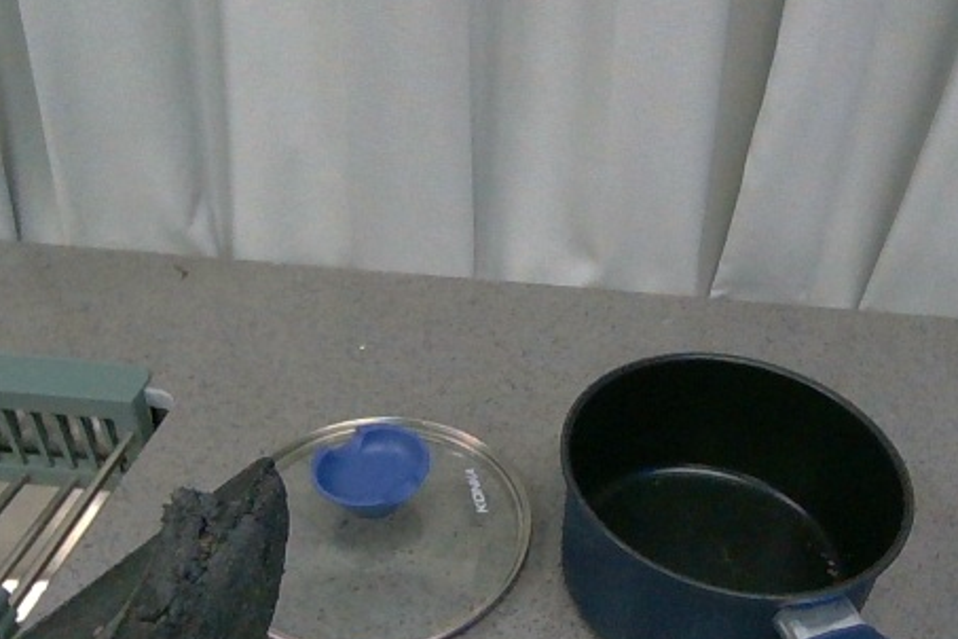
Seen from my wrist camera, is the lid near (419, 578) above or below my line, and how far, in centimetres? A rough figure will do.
In the gripper frame, the vertical correction needed to align with the lid near (419, 578) is 27 centimetres down.

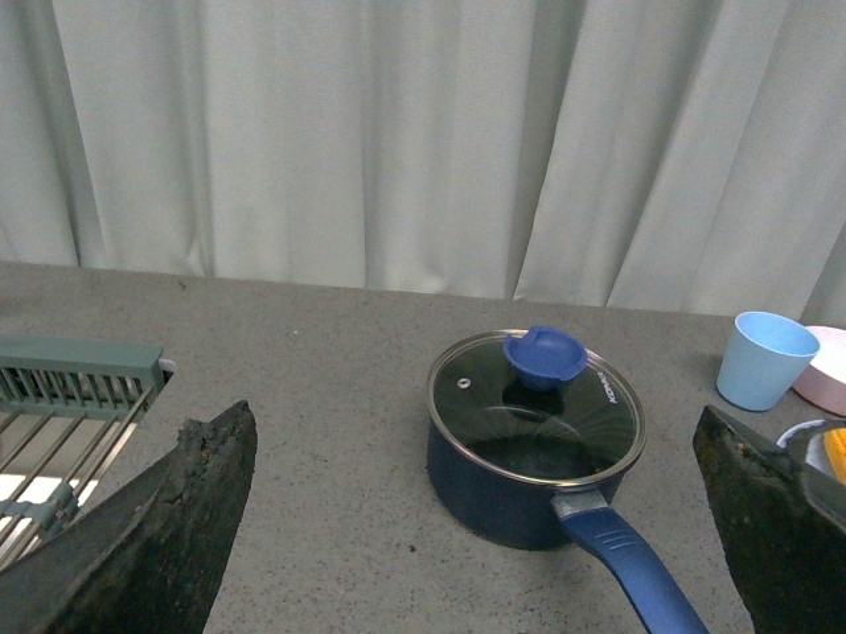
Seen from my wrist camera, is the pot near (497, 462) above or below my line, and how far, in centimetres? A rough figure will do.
In the gripper frame, the vertical correction needed to align with the pot is 20 centimetres down.

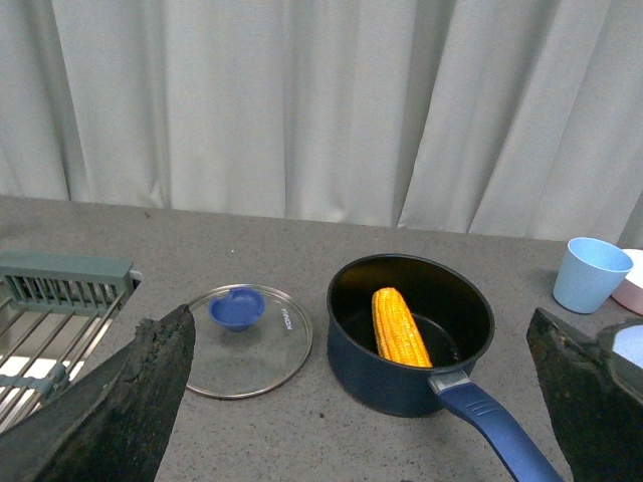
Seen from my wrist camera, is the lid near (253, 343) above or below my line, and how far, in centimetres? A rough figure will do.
In the gripper frame, the vertical correction needed to align with the lid near (253, 343) is 27 centimetres down.

